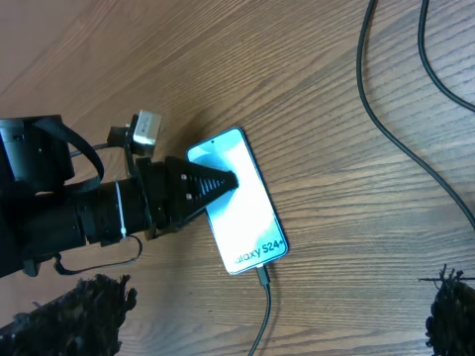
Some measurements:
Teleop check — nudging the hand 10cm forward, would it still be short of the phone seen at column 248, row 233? yes
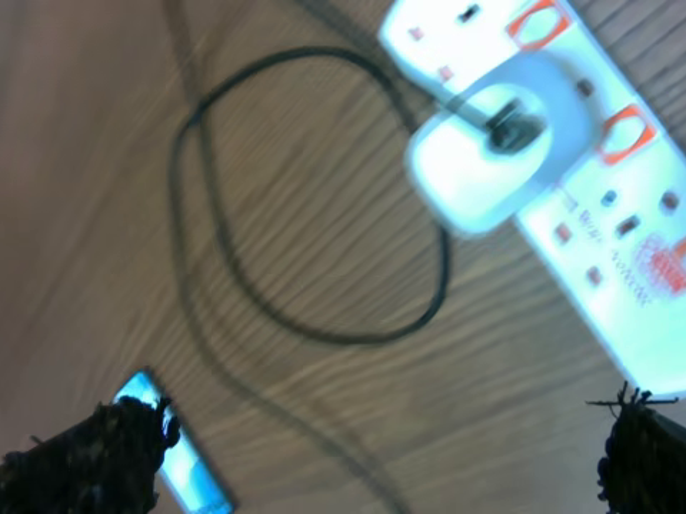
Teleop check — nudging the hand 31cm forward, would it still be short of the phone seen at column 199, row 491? no
